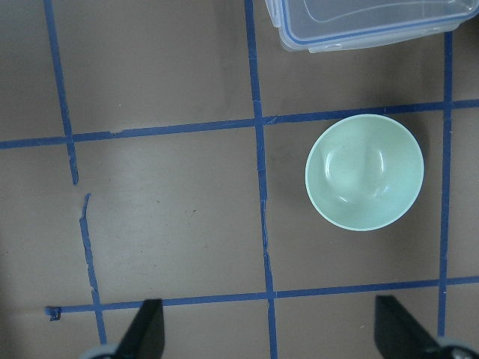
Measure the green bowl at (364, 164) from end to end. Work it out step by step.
Real span ~ 13.4 cm
Edge pixels: (322, 215), (406, 130)
Apparent span = sqrt((406 - 322)**2 + (215 - 130)**2) = 120 px
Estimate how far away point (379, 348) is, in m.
0.140
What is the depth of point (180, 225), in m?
0.470
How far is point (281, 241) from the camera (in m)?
0.472
